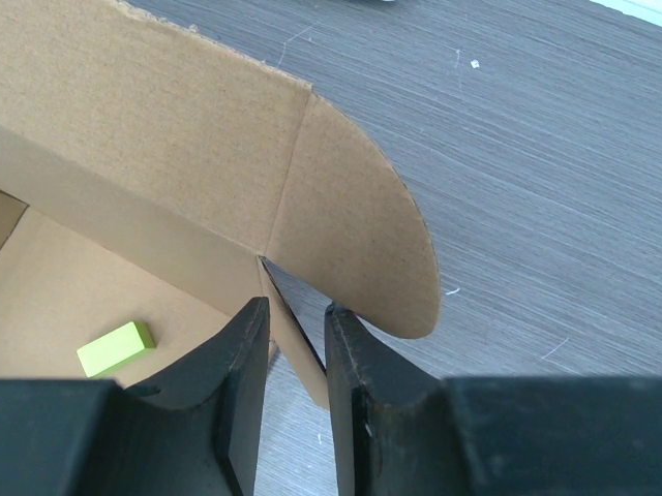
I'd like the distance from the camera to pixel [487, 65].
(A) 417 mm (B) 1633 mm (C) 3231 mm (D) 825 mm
A
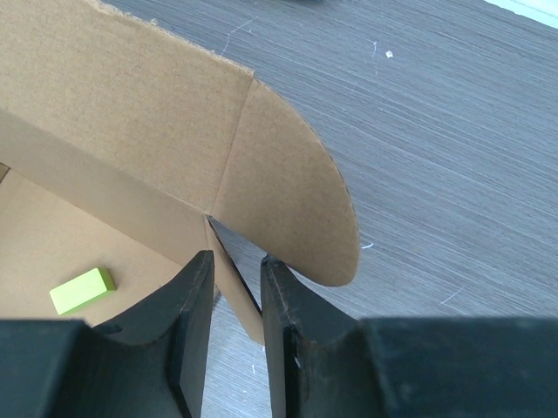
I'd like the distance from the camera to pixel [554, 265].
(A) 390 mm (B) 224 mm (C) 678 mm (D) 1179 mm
A
